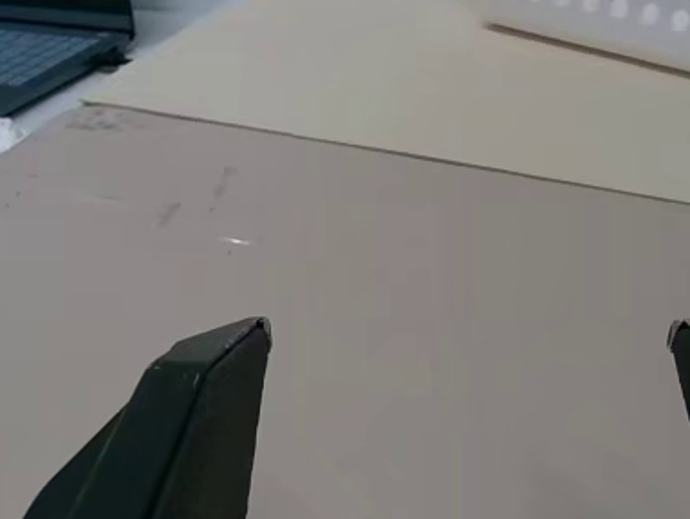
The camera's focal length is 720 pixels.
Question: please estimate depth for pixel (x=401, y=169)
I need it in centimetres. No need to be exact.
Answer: 28 cm

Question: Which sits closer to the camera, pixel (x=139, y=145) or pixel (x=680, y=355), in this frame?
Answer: pixel (x=680, y=355)

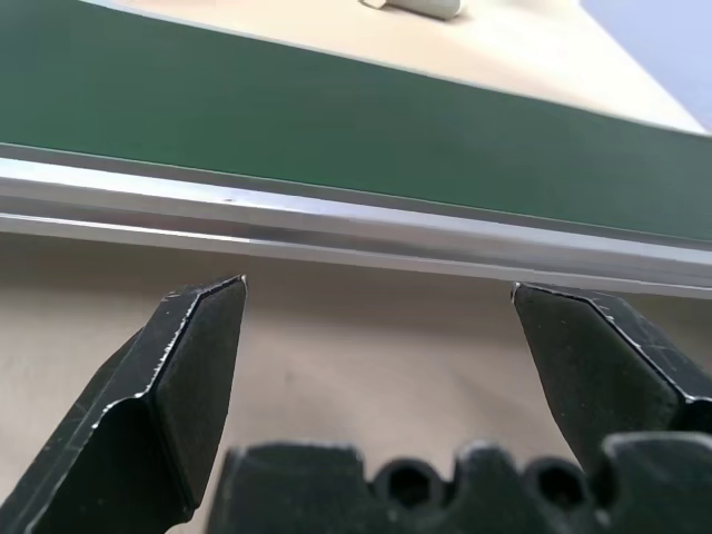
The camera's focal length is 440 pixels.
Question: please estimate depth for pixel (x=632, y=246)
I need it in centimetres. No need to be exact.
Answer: 16 cm

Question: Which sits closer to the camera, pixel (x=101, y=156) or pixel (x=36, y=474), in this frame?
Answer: pixel (x=36, y=474)

